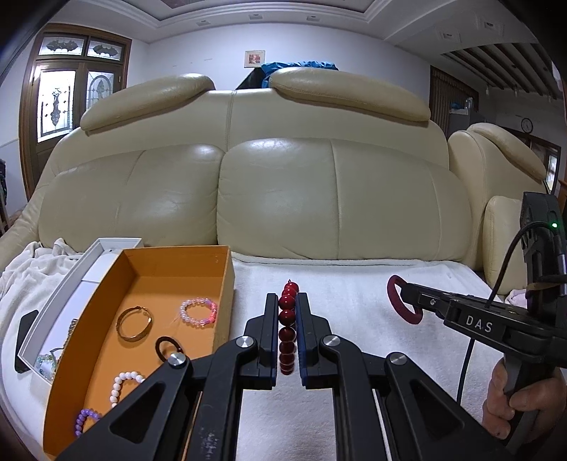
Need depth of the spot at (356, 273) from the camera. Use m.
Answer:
Relative to the camera, the spot at (356, 273) sits at a depth of 0.387 metres.
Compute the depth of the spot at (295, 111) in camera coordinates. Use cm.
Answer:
The depth of the spot at (295, 111) is 50.2 centimetres.
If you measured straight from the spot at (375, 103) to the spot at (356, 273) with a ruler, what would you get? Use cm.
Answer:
Between the spot at (375, 103) and the spot at (356, 273), the distance is 47.0 centimetres.
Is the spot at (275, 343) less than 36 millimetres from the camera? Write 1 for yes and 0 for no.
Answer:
0
